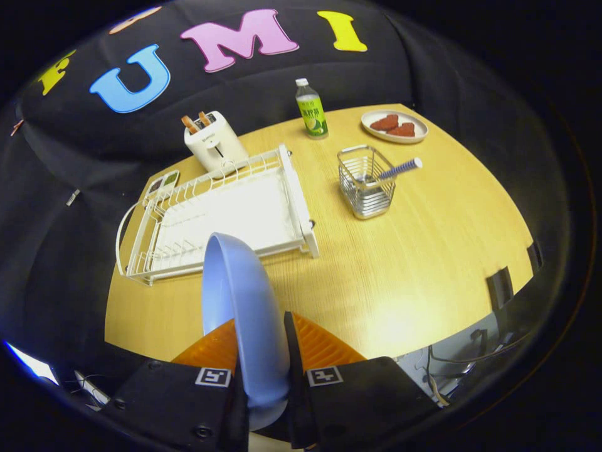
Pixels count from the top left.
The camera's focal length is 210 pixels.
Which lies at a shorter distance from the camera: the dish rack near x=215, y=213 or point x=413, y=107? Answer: The dish rack near x=215, y=213, by the look of it.
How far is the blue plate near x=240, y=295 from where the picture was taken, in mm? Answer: Roughly 94 millimetres.
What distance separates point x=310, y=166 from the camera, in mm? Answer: Approximately 479 millimetres.
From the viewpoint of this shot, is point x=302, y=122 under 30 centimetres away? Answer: No
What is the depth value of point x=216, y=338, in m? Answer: Roughly 0.097 metres.
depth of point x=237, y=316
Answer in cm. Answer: About 8.5 centimetres.
